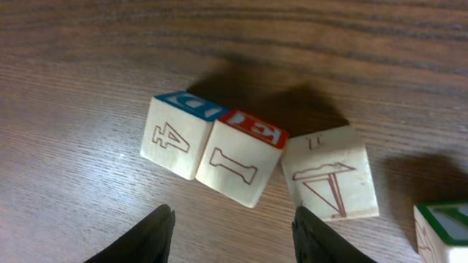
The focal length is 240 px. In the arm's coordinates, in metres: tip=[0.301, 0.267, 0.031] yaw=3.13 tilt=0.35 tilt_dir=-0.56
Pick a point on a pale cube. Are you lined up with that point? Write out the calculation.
Pale cube: pixel (333, 175)
Going straight down, the gripper lands at: (238, 205)
Error right in the image ≈ 0.037 m
Error up in the image ≈ 0.019 m
Image right, in the arm's axes = (cos(yaw), sin(yaw)) = (cos(3.13), sin(3.13)) = (-1.000, 0.012)
Image up, in the arm's axes = (-sin(yaw), cos(yaw)) = (-0.012, -1.000)
Move = error right · image right + error up · image up = 0.037 · (-1.000, 0.012) + 0.019 · (-0.012, -1.000) = (-0.037, -0.019) m
Goal = tip + move = (0.301, 0.267) + (-0.037, -0.019) = (0.264, 0.248) m
Length of the move = √((-0.037)² + (-0.019)²) = 0.042 m
Lined up (within 0.02 m)? 0.042 ≥ 0.02, so no
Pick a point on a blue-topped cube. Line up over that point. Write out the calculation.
Blue-topped cube: pixel (179, 135)
Going straight down, the gripper lands at: (238, 205)
Error right in the image ≈ -0.027 m
Error up in the image ≈ 0.030 m
Image right, in the arm's axes = (cos(yaw), sin(yaw)) = (cos(3.13), sin(3.13)) = (-1.000, 0.012)
Image up, in the arm's axes = (-sin(yaw), cos(yaw)) = (-0.012, -1.000)
Move = error right · image right + error up · image up = -0.027 · (-1.000, 0.012) + 0.030 · (-0.012, -1.000) = (0.027, -0.030) m
Goal = tip + move = (0.301, 0.267) + (0.027, -0.030) = (0.328, 0.237) m
Length of the move = √(0.027² + (-0.030)²) = 0.040 m
Lined up before moving (within 0.02 m)? 0.040 ≥ 0.02, so no
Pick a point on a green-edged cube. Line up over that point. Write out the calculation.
Green-edged cube: pixel (442, 230)
Going straight down, the gripper lands at: (238, 205)
Error right in the image ≈ 0.079 m
Error up in the image ≈ -0.002 m
Image right, in the arm's axes = (cos(yaw), sin(yaw)) = (cos(3.13), sin(3.13)) = (-1.000, 0.012)
Image up, in the arm's axes = (-sin(yaw), cos(yaw)) = (-0.012, -1.000)
Move = error right · image right + error up · image up = 0.079 · (-1.000, 0.012) + (-0.002) · (-0.012, -1.000) = (-0.079, 0.003) m
Goal = tip + move = (0.301, 0.267) + (-0.079, 0.003) = (0.222, 0.270) m
Length of the move = √((-0.079)² + 0.003²) = 0.079 m
Lined up before moving (within 0.02 m)? 0.079 ≥ 0.02, so no
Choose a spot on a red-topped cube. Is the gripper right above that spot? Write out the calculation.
Red-topped cube: pixel (240, 158)
Going straight down, the gripper lands at: (238, 205)
Error right in the image ≈ 0.001 m
Error up in the image ≈ 0.022 m
Image right, in the arm's axes = (cos(yaw), sin(yaw)) = (cos(3.13), sin(3.13)) = (-1.000, 0.012)
Image up, in the arm's axes = (-sin(yaw), cos(yaw)) = (-0.012, -1.000)
Move = error right · image right + error up · image up = 0.001 · (-1.000, 0.012) + 0.022 · (-0.012, -1.000) = (-0.001, -0.022) m
Goal = tip + move = (0.301, 0.267) + (-0.001, -0.022) = (0.300, 0.245) m
Length of the move = √((-0.001)² + (-0.022)²) = 0.022 m
Lined up (within 0.02 m)? 0.022 ≥ 0.02, so no
